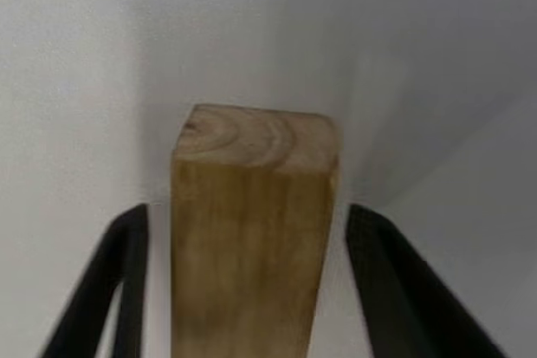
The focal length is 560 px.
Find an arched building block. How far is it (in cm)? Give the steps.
Pixel: (248, 276)
Edges: (170, 250), (322, 265)
Apparent span = √((322 - 170)² + (265 - 250)²) = 153 px
Actual span ≈ 3.1 cm
Distance = focal length × actual span / apparent span = 560 × 3.1 / 153 = 11.3 cm
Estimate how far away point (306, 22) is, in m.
0.104
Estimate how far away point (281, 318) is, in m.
0.119
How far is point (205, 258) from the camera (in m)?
0.113
